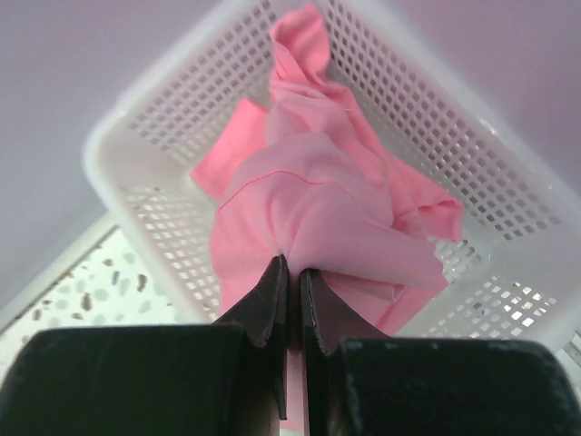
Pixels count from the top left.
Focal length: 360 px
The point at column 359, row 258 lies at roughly 0.135 m from the camera.
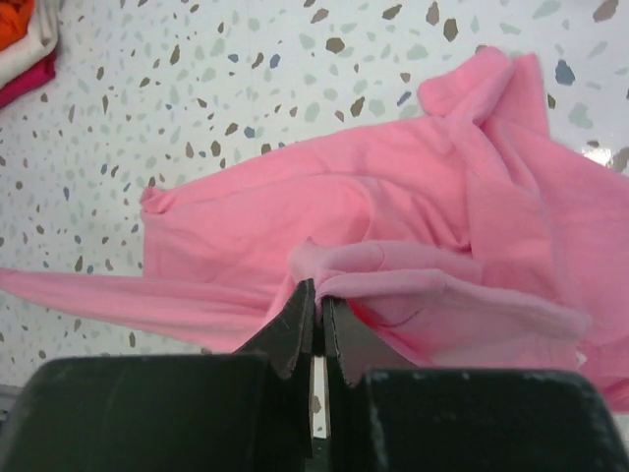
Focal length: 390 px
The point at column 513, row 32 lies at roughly 0.322 m from the camera.
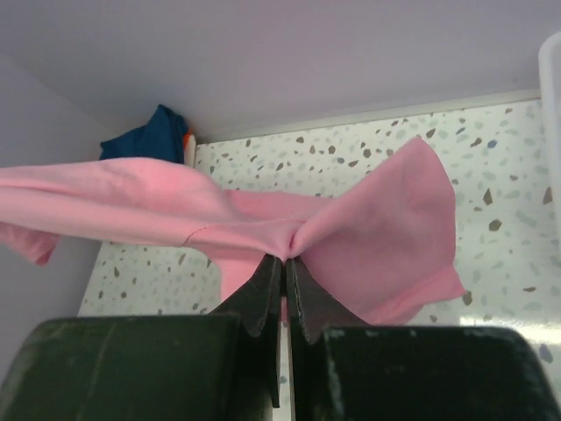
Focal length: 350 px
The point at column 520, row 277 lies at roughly 0.456 m from the camera.
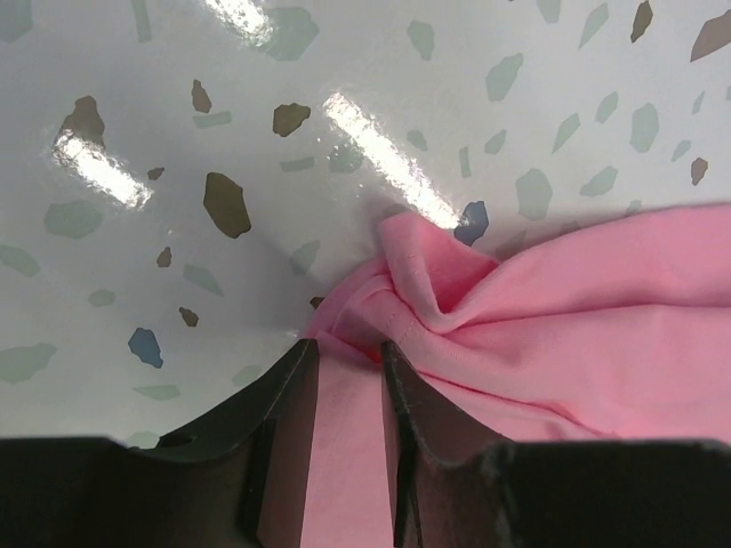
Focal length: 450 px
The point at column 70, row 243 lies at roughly 0.131 m from the camera.
